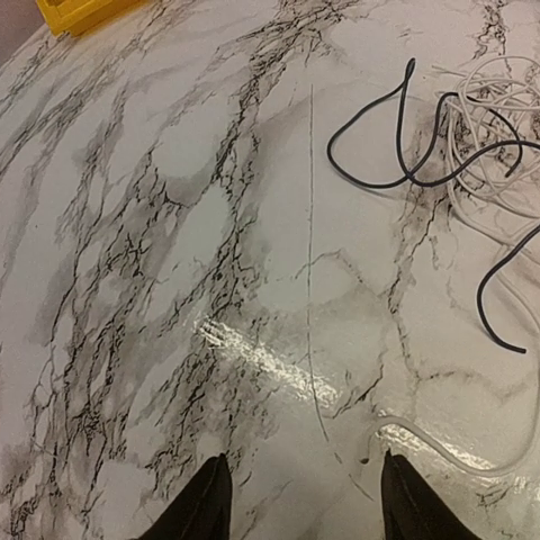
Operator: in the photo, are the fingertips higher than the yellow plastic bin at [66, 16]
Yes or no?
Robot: No.
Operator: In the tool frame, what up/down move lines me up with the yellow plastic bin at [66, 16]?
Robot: Up 8.0 inches.
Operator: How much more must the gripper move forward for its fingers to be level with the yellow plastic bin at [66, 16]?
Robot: About 10.3 inches.
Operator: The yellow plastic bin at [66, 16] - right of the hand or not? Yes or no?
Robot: No.
